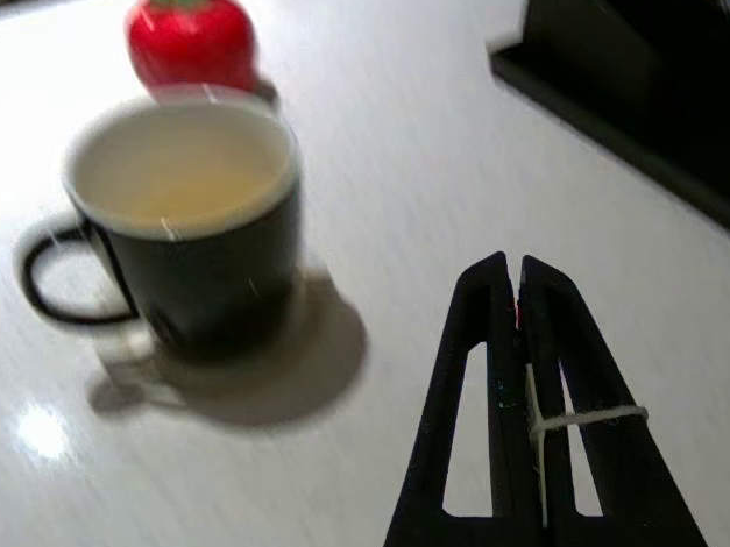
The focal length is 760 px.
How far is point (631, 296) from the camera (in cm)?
41.4
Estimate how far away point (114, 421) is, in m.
0.335
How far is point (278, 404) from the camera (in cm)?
34.9
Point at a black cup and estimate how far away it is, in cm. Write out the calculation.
Pixel: (197, 258)
Opposite edges: (65, 184), (299, 250)
Apparent span = sqrt((299 - 65)^2 + (250 - 184)^2) = 243 px
Actual span: about 9.7 cm
Depth = focal length * actual span / apparent span = 760 * 9.7 / 243 = 30.3 cm
